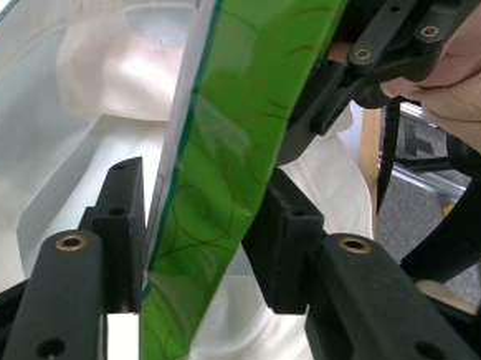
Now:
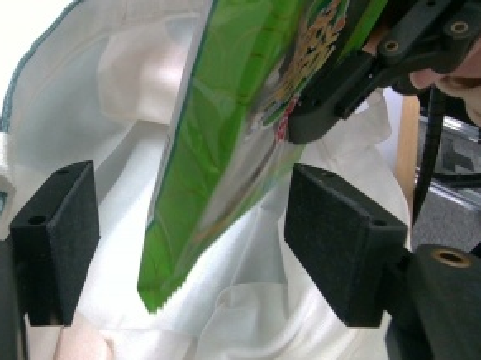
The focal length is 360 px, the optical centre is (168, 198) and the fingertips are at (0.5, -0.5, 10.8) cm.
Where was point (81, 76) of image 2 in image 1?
[38, 71]
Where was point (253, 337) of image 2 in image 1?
[223, 331]
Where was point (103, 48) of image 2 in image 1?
[60, 41]
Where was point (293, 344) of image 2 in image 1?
[262, 336]
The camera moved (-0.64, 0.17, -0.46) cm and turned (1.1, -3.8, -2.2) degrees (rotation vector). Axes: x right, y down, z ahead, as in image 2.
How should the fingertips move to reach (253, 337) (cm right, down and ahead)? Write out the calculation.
In image 1: (223, 331)
Lens distortion: small, but the parallax is too slight for a reliable depth
Depth by eye ≈ 17.7 cm
Right of the camera = (x − centre x) × depth ÷ focal length = (253 − 168) × 17.7 ÷ 360 = 4.2 cm
Down from the camera = (y − centre y) × depth ÷ focal length = (337 − 198) × 17.7 ÷ 360 = 6.8 cm
From the fingertips = (right, down, depth) − fingertips = (4.2, 6.8, 17.7) − (0.5, -0.5, 10.8) = (3.7, 7.3, 6.9) cm
Between the fingers? no
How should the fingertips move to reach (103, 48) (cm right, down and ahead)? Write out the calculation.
In image 1: (60, 41)
Lens distortion: small
Corrected for the turn = (60, 41) rotated by (-1.1, 3.8, 2.2) degrees = (92, 48)
Shift in x = 92 − 103 = -11 px
Pixels from centre = 92 − 168 = -76 px
Depth = (focal length × move right − pixels from centre × move ahead) ÷ shift = (360 × (-0.64) − (-76) × (-0.46)) ÷ (-11) = (-230.4 − 34.96) ÷ (-11) = -265.36 ÷ (-11) = 24.1 cm
Right of the camera = (x − centre x) × depth ÷ focal length = (103 − 168) × 24.1 ÷ 360 = -4.4 cm
Down from the camera = (y − centre y) × depth ÷ focal length = (48 − 198) × 24.1 ÷ 360 = -10.0 cm
From the fingertips = (right, down, depth) − fingertips = (-4.4, -10.0, 24.1) − (0.5, -0.5, 10.8) = (-4.9, -9.5, 13.3) cm
Between the fingers? no
